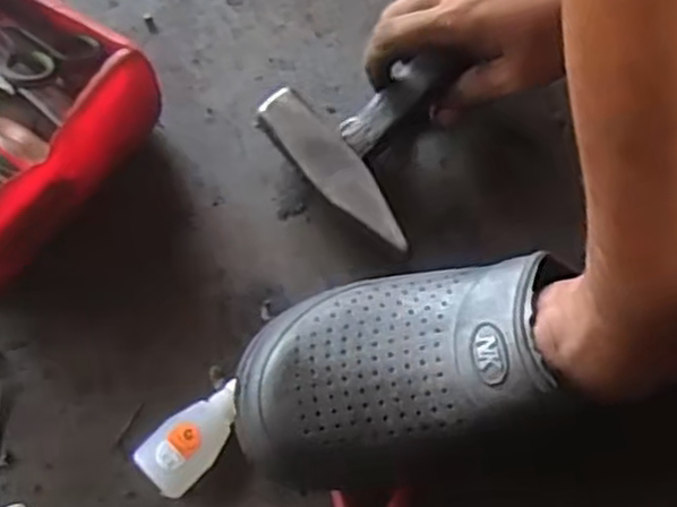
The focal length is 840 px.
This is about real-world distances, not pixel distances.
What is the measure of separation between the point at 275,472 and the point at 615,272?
190 mm

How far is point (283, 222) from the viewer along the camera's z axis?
508 millimetres

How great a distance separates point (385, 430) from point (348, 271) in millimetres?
113

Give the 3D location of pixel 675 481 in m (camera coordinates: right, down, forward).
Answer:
(0.181, 0.123, 0.460)

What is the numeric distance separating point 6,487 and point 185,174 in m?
0.207

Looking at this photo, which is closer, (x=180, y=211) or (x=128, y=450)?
(x=128, y=450)

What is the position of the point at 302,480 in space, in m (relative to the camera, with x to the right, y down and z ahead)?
(-0.018, 0.112, 0.417)

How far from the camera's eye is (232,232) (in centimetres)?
50.7

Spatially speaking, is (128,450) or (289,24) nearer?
(128,450)

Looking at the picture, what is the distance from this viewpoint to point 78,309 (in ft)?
1.613

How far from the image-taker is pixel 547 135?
1.784ft

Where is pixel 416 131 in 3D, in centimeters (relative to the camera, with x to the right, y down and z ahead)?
(4.9, -7.6, 52.9)

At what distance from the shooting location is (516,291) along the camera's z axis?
1.373 ft

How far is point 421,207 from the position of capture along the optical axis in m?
0.524

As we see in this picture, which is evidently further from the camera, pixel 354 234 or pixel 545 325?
pixel 354 234

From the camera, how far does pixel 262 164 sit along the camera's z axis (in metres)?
0.519

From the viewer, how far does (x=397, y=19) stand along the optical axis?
464 mm

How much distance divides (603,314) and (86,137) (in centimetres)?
26.9

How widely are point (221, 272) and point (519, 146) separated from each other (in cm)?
21.5

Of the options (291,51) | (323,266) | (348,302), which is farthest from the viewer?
(291,51)

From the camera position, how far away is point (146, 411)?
1.546ft

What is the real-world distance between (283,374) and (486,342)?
0.100 meters

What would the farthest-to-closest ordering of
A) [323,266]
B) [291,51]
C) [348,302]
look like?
1. [291,51]
2. [323,266]
3. [348,302]
